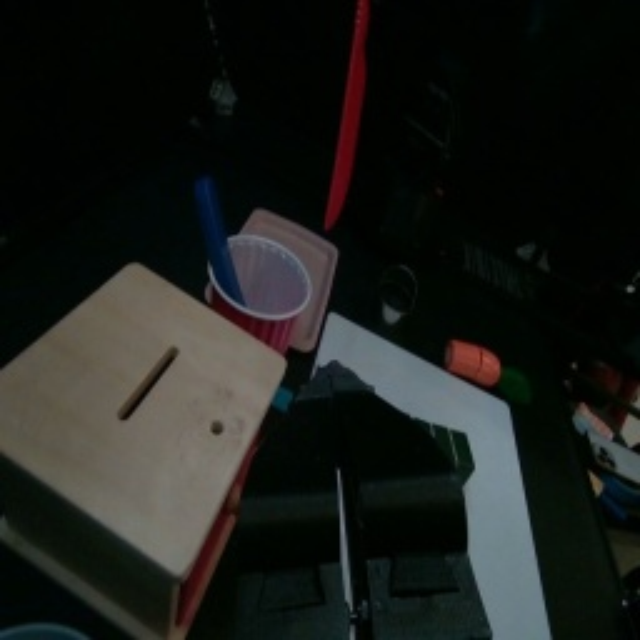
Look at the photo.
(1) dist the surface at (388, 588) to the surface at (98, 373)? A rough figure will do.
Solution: 23 cm
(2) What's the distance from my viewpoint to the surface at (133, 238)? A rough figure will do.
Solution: 48 cm
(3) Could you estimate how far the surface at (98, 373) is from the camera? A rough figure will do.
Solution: 24 cm
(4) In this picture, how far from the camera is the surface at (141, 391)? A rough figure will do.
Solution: 25 cm
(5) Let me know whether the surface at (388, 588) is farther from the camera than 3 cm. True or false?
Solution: true
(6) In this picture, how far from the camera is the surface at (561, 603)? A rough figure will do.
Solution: 36 cm
